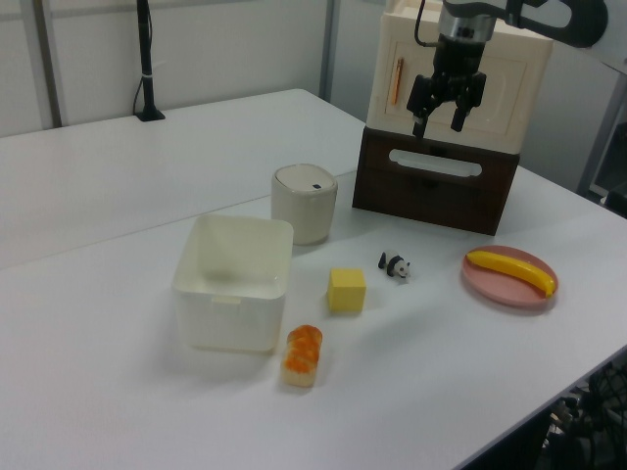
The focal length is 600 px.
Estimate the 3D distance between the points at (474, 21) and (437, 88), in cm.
12.0
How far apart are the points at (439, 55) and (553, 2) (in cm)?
28.8
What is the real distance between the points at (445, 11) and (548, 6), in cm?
25.8
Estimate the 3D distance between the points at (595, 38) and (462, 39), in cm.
29.2
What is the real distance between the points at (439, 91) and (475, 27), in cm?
11.6
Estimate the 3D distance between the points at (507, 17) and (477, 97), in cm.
30.7
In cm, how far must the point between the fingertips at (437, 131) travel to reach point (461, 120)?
4.9
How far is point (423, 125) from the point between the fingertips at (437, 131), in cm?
5.4
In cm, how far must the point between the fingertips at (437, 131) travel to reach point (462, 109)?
6.0
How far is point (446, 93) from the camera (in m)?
0.989
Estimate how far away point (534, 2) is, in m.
0.707
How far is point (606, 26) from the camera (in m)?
0.663
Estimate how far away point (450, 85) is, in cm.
98.7
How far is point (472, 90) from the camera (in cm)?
104.6
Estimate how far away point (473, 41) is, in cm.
94.2
